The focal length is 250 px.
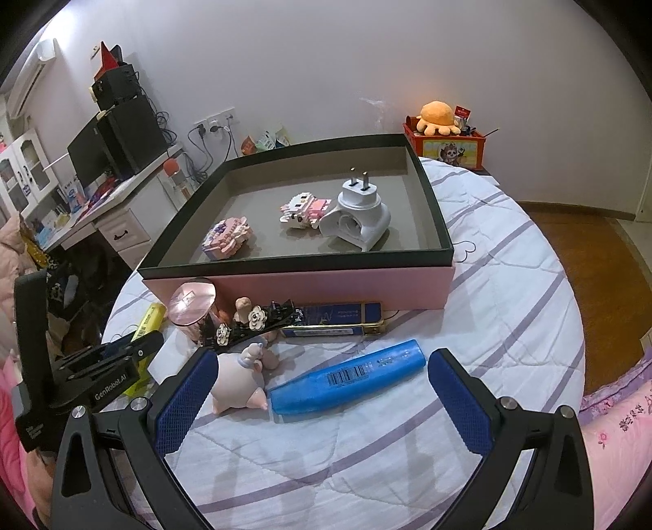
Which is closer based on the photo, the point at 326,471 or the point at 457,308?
the point at 326,471

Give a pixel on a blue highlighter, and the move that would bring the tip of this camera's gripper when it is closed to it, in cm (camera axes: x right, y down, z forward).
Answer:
(346, 377), offset (1.5, 2.5, 2.0)

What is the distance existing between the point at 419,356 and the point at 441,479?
8.3cm

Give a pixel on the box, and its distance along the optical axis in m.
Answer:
(306, 281), 0.178 m

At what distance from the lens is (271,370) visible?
17.7cm

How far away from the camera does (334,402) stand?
0.143 meters

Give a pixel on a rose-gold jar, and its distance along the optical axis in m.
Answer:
[192, 306], 0.171 m

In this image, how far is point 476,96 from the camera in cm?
77.5

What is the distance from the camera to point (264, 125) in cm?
103.3

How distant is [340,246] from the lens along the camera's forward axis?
0.244 metres

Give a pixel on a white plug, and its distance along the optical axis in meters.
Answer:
(359,212), 0.206 meters

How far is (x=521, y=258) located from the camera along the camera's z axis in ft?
0.606

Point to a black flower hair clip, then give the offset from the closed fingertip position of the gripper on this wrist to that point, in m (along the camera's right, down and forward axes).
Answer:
[257, 322], offset (-0.042, -0.009, 0.026)

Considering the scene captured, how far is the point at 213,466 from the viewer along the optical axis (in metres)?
0.129

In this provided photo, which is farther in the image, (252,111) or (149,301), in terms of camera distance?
(252,111)

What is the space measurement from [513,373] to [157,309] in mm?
319

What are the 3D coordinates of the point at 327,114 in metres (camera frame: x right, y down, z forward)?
(0.028, -0.756, 0.979)

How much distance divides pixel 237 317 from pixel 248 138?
1.162m

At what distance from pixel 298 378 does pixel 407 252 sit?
4.19 inches

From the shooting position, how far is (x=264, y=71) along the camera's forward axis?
32.30 inches

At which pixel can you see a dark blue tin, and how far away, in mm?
[334, 322], 180 mm

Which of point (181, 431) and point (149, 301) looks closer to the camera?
point (181, 431)

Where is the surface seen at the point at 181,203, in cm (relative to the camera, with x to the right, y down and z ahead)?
(-69.1, -37.4, 106.2)
